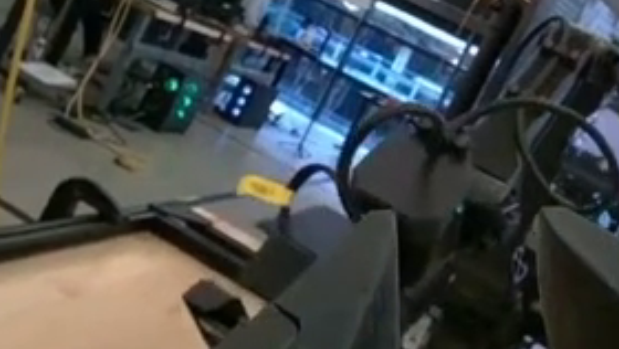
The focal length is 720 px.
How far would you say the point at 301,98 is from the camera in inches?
208.35

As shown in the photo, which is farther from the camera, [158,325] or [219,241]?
[219,241]

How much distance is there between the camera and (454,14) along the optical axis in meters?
5.031

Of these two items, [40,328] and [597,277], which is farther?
[40,328]

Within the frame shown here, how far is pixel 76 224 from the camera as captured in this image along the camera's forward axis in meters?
0.739

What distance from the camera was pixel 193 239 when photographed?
847 millimetres

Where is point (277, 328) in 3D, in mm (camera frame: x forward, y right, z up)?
(72, -3, -15)

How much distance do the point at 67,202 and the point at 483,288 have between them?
442 millimetres

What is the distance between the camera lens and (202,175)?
13.793 feet

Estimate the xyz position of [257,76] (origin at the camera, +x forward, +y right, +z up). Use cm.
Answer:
(523.0, -35.8, 71.9)

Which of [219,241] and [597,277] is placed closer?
[597,277]

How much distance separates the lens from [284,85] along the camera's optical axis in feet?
17.425

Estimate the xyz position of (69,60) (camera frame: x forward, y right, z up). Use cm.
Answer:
(441.6, -141.0, 68.9)

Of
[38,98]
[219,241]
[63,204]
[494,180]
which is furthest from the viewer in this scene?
[38,98]

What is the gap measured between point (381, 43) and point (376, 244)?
5.169 meters

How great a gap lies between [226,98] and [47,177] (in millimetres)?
2237

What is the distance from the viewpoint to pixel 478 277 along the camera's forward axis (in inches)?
29.41

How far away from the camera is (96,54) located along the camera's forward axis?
4326 mm

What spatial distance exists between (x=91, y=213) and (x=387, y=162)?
0.473m

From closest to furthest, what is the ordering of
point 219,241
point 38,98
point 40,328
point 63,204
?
point 40,328, point 63,204, point 219,241, point 38,98

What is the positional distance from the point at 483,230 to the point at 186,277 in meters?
0.400

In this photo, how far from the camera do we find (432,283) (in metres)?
0.435

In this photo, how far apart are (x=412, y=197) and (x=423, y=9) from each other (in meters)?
4.909
